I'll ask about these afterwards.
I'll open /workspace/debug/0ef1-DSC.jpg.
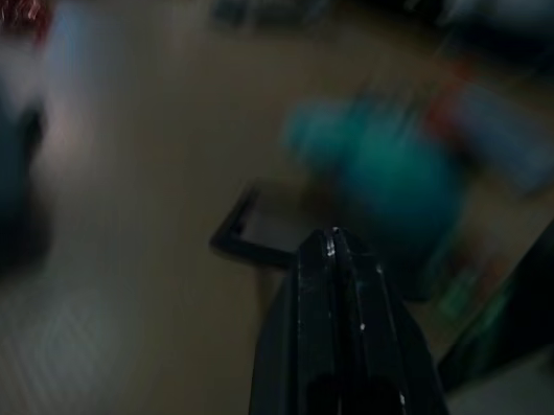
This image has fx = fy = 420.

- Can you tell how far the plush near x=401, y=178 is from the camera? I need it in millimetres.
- roughly 189mm
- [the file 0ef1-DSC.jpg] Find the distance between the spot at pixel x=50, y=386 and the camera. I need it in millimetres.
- roughly 151mm
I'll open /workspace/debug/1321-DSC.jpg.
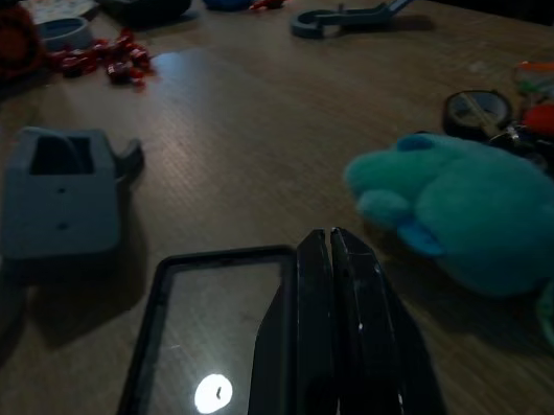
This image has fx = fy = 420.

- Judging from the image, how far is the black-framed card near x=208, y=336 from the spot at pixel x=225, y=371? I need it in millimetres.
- roughly 18mm
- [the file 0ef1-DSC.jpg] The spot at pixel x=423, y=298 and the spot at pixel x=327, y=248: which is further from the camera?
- the spot at pixel x=423, y=298
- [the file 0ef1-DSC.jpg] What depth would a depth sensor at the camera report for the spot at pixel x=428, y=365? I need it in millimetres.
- roughly 70mm
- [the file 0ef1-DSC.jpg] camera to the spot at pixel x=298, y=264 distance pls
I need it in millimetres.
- roughly 89mm
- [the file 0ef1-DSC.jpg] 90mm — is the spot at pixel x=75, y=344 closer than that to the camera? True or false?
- false
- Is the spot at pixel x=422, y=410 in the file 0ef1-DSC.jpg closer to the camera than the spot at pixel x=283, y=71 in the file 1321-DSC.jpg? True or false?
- true
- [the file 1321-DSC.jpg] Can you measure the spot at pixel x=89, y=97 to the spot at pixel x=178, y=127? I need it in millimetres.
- roughly 114mm
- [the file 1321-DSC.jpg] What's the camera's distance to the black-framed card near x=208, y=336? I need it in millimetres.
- roughly 176mm
